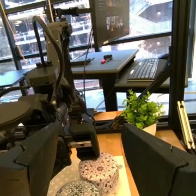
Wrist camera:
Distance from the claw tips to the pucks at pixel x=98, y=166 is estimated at 19.4 cm.
